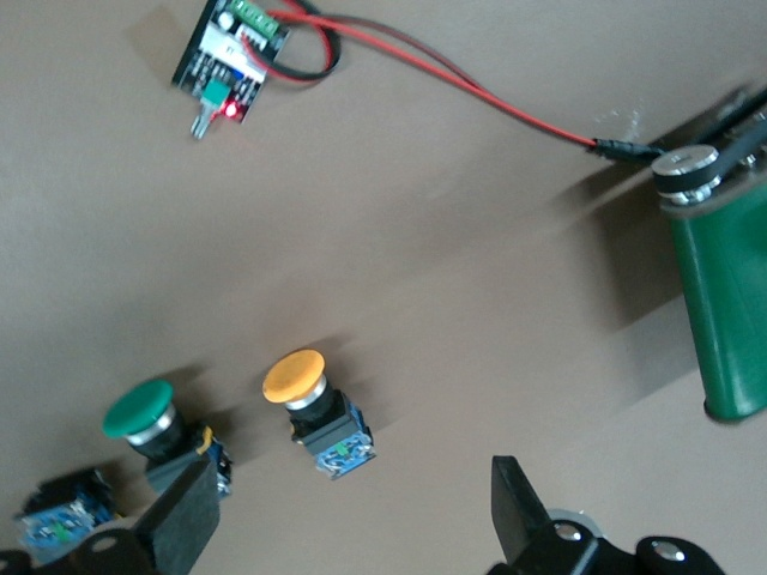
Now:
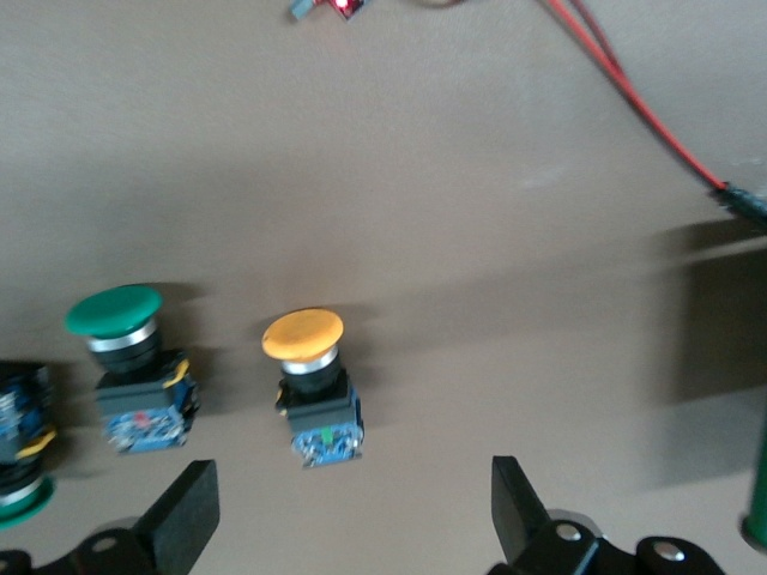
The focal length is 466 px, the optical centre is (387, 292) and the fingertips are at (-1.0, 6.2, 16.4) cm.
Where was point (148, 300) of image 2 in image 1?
[162, 390]
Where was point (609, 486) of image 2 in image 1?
[597, 411]
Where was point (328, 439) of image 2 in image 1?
[344, 451]
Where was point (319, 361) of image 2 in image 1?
[313, 392]
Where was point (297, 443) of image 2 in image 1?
[320, 462]
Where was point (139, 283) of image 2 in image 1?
[150, 378]
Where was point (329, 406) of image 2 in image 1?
[335, 425]
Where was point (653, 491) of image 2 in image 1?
[637, 402]
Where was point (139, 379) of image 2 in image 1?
[176, 454]
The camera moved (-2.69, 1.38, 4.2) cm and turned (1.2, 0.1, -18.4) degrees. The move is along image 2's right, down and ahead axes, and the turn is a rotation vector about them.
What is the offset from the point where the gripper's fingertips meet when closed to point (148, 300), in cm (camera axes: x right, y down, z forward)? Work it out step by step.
Same point in image 1: (162, 390)
Lens distortion: small
Corrected for the turn = (162, 390) rotated by (-1.2, -0.1, 18.4) degrees = (139, 324)
Shift in y = 324 - 300 = 24 px
Pixels from centre = 324 - 292 = 32 px
Depth = (focal length * move down - pixels from centre * move ahead) / shift = (466 * 1.38 - 32 * 4.2) / 24 = (643.08 - 134.4) / 24 = 508.68 / 24 = 21.2 cm
Right of the camera = (x - centre x) * depth / focal length = (148 - 387) * 21.2 / 466 = -10.9 cm
Down from the camera = (y - centre y) * depth / focal length = (300 - 292) * 21.2 / 466 = 0.4 cm
Offset = (right, down, depth) - fingertips = (-10.9, 0.4, 21.2) - (-1.0, 6.2, 16.4) = (-9.9, -5.8, 4.8) cm
Between the fingers? no
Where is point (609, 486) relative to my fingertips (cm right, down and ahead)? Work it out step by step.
Same point in image 1: (597, 411)
Lens distortion: small
Corrected for the turn = (597, 411) rotated by (-1.2, -0.1, 18.4) degrees = (547, 482)
Shift in x = 547 - 609 = -62 px
Pixels from centre = 547 - 387 = 160 px
Depth = (focal length * move right - pixels from centre * move ahead) / shift = (466 * (-2.69) - 160 * 4.2) / (-62) = (-1253.54 - 672) / (-62) = -1925.54 / (-62) = 31.1 cm
Right of the camera: about 14.9 cm
Down from the camera: about 13.1 cm
Offset = (right, down, depth) - fingertips = (14.9, 13.1, 31.1) - (-1.0, 6.2, 16.4) = (15.9, 6.9, 14.7) cm
Between the fingers? no
